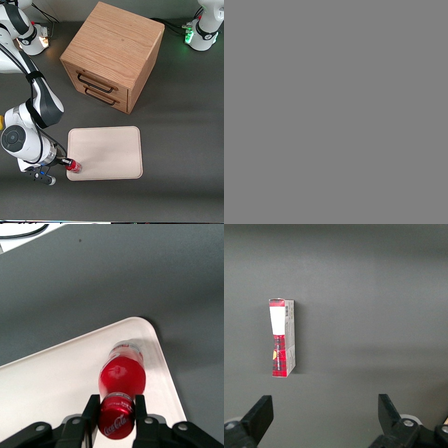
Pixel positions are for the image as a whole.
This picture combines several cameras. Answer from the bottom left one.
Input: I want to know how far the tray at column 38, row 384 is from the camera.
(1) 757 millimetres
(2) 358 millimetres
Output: 2
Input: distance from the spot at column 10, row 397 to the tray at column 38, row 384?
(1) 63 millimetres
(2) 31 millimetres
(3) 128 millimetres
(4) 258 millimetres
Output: 1
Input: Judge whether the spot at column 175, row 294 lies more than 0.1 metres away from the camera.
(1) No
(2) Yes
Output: 2
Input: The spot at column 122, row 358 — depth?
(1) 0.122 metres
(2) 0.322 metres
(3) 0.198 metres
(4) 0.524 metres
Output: 3
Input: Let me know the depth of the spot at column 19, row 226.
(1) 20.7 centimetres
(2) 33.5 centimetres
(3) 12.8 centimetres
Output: 2
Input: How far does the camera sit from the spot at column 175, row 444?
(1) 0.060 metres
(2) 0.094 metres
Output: 2
